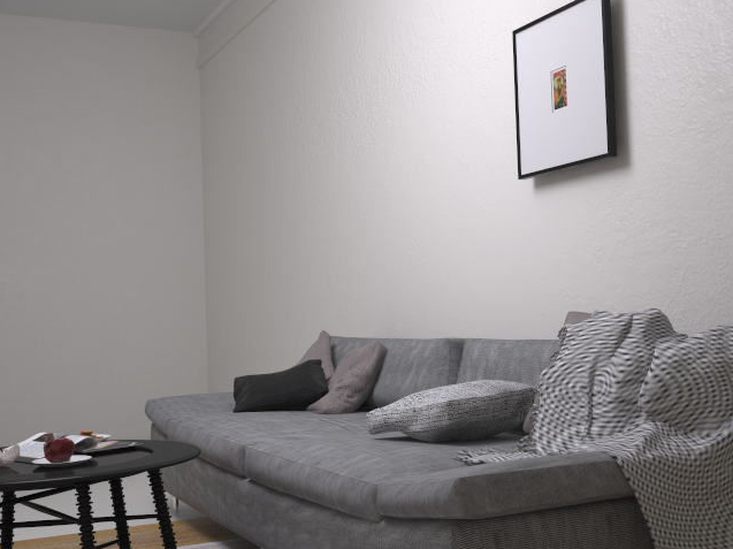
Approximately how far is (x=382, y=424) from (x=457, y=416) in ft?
0.98

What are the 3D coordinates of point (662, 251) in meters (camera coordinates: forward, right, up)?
(3.22, 0.95, 0.07)

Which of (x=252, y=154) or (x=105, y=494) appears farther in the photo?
(x=252, y=154)

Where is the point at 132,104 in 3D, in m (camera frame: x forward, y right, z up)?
(8.17, -1.83, 1.34)

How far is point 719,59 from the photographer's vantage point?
2970 millimetres

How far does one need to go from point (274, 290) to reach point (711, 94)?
13.6 feet

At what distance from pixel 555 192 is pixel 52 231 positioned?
5122 millimetres

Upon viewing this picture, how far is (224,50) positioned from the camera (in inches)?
304

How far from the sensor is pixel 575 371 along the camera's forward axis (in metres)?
2.77

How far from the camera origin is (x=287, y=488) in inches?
119

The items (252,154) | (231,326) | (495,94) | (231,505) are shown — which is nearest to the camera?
(231,505)

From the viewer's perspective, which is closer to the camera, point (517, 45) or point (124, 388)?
point (517, 45)

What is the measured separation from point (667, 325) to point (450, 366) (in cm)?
126

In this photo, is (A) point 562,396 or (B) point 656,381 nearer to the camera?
(B) point 656,381

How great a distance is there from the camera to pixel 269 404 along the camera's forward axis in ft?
14.2

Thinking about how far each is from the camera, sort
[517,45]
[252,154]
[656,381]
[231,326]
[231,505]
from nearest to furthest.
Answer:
1. [656,381]
2. [231,505]
3. [517,45]
4. [252,154]
5. [231,326]

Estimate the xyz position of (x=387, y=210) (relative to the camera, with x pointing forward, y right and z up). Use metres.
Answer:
(5.13, 0.11, 0.32)

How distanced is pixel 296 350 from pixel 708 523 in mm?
4229

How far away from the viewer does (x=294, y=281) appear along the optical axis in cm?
640

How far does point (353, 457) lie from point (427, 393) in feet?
1.43

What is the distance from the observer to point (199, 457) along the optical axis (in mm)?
4070

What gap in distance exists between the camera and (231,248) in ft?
25.0

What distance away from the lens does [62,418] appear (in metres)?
7.83
